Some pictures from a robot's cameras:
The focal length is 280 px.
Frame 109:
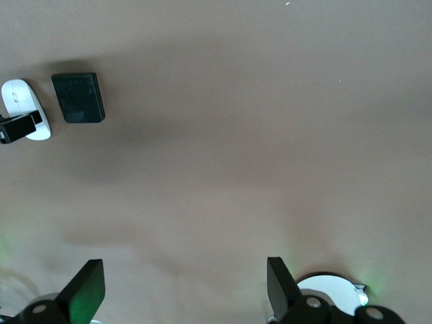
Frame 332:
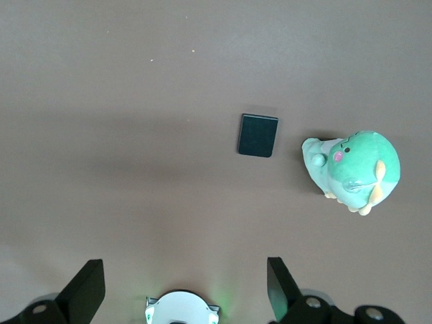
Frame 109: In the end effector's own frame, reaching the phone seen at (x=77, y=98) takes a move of 19.7 cm to the left, 13.0 cm up and 31.6 cm forward.
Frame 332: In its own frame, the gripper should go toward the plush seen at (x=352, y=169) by 23.8 cm to the right and 1.8 cm up.
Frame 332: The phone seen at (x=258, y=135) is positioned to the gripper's right.
